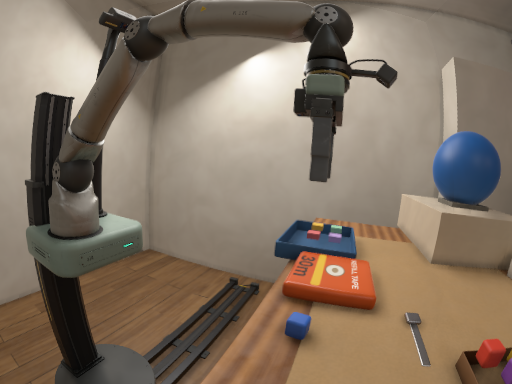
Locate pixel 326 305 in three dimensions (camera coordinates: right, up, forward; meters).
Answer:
(0.143, -0.230, 0.460)

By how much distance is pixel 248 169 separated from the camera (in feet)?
6.984

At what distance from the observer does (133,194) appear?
2329 mm

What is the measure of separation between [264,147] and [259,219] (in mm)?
609

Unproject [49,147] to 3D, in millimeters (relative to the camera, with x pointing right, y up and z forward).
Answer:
(-596, 129, 547)

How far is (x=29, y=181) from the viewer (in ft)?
1.710

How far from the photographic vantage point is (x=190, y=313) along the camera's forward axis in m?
1.556

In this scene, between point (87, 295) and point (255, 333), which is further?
point (87, 295)

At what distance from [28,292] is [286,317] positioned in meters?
2.013

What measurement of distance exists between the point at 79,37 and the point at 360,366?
241.9 cm

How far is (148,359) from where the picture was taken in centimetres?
100.7

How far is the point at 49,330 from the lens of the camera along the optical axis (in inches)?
39.20

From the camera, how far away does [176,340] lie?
1238 millimetres

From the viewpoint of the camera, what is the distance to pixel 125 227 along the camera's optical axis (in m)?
0.650

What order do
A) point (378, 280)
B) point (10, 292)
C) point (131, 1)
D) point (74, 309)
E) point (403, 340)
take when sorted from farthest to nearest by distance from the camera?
point (131, 1)
point (10, 292)
point (74, 309)
point (378, 280)
point (403, 340)

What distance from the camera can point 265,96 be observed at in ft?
6.620

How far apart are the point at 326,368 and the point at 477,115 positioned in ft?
5.987

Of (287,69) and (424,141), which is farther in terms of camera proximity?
(287,69)

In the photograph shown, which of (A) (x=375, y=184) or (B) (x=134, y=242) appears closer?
(B) (x=134, y=242)

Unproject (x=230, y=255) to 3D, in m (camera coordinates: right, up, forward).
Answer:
(-0.235, -0.586, 2.265)

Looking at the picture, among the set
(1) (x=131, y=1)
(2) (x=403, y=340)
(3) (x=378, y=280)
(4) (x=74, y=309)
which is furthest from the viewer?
(1) (x=131, y=1)

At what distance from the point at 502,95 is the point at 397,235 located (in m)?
1.399

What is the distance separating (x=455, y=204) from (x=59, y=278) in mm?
1475
